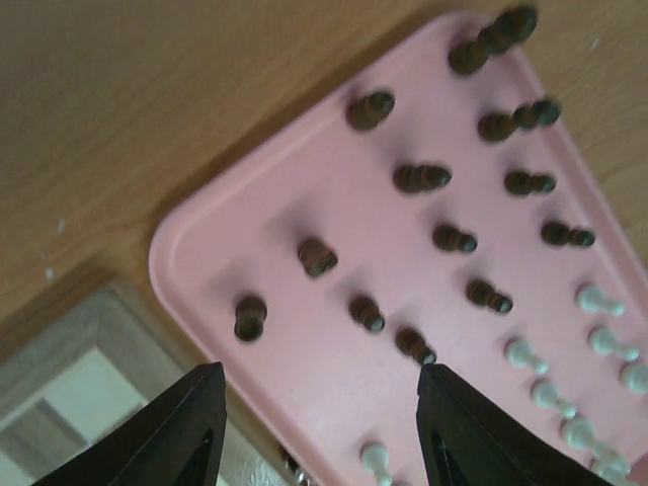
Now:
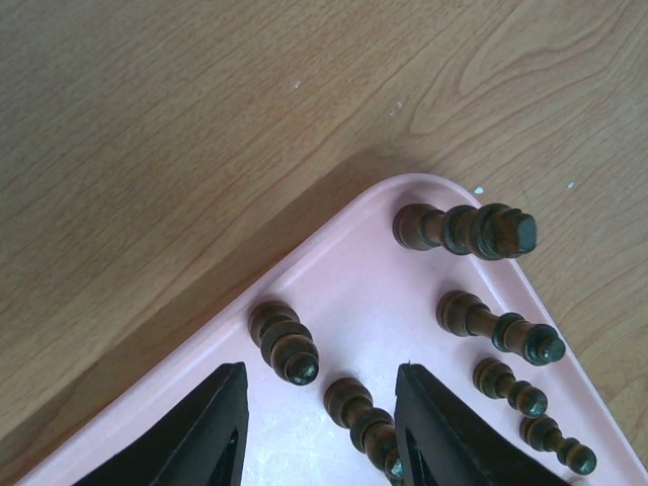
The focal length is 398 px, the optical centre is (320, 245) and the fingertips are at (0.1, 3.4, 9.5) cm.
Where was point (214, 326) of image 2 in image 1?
[316, 111]
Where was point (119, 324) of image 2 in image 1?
[267, 106]
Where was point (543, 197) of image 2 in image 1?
[570, 50]
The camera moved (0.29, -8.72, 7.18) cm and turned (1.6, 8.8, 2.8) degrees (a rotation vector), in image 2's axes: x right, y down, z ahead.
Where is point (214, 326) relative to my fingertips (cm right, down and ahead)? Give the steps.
In image 1: (316, 111)
Lens distortion: small
Corrected for the turn = (316, 111) rotated by (-1.6, -8.8, -2.8) degrees = (248, 123)
Shift in y = 123 − 326 = -203 px
Pixels from centre = 123 − 245 = -122 px
Depth = (focal length × move down − pixels from centre × move ahead) ÷ shift = (398 × (-8.72) − (-122) × 7.18) ÷ (-203) = (-3470.56 − (-875.96)) ÷ (-203) = -2594.6 ÷ (-203) = 12.8 cm
Right of the camera = (x − centre x) × depth ÷ focal length = (214 − 320) × 12.8 ÷ 398 = -3.4 cm
Down from the camera = (y − centre y) × depth ÷ focal length = (326 − 245) × 12.8 ÷ 398 = 2.6 cm
Offset = (right, down, depth) − fingertips = (-3.4, 2.6, 12.8) − (0.1, 3.4, 9.5) = (-3.5, -0.8, 3.3) cm
If I closed now, would that point be between the fingertips? no
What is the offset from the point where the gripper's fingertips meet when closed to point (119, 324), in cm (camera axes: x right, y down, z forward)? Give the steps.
In image 1: (267, 106)
Lens distortion: small
Corrected for the turn = (267, 106) rotated by (-1.6, -8.8, -2.8) degrees = (197, 118)
Shift in y = 118 − 324 = -206 px
Pixels from centre = 118 − 245 = -127 px
Depth = (focal length × move down − pixels from centre × move ahead) ÷ shift = (398 × (-8.72) − (-127) × 7.18) ÷ (-206) = (-3470.56 − (-911.86)) ÷ (-206) = -2558.7 ÷ (-206) = 12.4 cm
Right of the camera = (x − centre x) × depth ÷ focal length = (119 − 320) × 12.4 ÷ 398 = -6.3 cm
Down from the camera = (y − centre y) × depth ÷ focal length = (324 − 245) × 12.4 ÷ 398 = 2.5 cm
Offset = (right, down, depth) − fingertips = (-6.3, 2.5, 12.4) − (0.1, 3.4, 9.5) = (-6.4, -0.9, 2.9) cm
If I closed now, would that point be between the fingertips? no
